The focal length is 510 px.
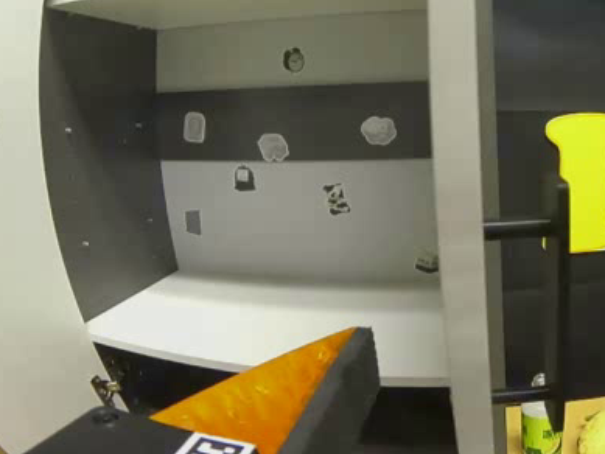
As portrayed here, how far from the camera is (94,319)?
63.6 cm

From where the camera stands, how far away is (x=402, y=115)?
2.336 ft

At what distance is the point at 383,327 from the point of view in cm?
61.7

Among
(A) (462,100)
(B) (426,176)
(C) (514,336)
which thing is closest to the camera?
(A) (462,100)

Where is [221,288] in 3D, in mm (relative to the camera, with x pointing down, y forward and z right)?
(112, 785, -132)

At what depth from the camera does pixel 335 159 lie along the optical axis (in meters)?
0.757

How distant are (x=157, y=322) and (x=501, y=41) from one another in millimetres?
795

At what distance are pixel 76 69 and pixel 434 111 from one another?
57.5cm

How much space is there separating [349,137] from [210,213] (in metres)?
0.278

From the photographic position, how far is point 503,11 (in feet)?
2.587

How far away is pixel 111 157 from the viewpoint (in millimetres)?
685

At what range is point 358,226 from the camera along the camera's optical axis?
0.782m

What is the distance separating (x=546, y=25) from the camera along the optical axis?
77.8cm

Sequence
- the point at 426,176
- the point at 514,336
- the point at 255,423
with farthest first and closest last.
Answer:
the point at 514,336, the point at 426,176, the point at 255,423

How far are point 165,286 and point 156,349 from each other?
0.742ft

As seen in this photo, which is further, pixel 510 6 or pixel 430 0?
pixel 510 6

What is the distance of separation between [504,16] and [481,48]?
1.878ft

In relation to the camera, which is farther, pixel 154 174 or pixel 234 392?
pixel 154 174

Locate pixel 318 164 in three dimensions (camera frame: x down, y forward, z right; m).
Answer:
(-0.109, 0.766, 0.024)

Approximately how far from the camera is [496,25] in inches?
31.49

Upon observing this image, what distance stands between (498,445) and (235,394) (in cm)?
46.5

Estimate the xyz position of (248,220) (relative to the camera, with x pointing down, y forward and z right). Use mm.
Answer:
(-10, 822, -90)

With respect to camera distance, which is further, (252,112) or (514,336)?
(514,336)
